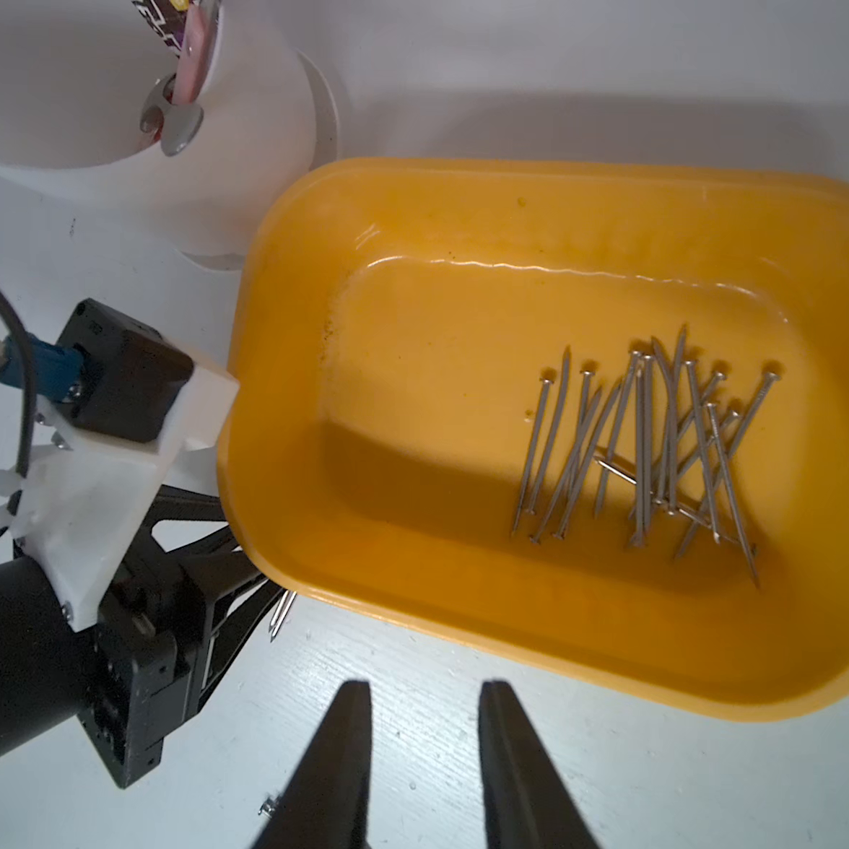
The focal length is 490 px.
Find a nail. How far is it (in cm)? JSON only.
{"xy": [523, 494], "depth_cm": 23.2}
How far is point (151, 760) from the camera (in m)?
0.171
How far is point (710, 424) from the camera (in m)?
0.213
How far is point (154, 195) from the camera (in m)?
0.184
